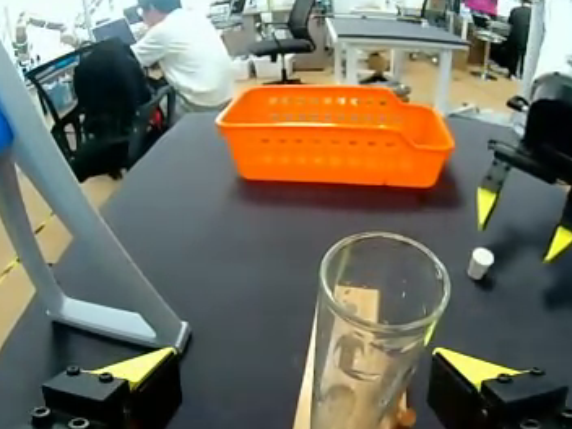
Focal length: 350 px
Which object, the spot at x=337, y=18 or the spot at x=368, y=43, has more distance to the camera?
The spot at x=337, y=18.
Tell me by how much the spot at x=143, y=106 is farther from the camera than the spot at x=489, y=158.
Around 0.75 m, I think.
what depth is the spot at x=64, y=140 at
Looks like 1.19 m.
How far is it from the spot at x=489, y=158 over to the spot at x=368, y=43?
Somewhere around 1.25 m.
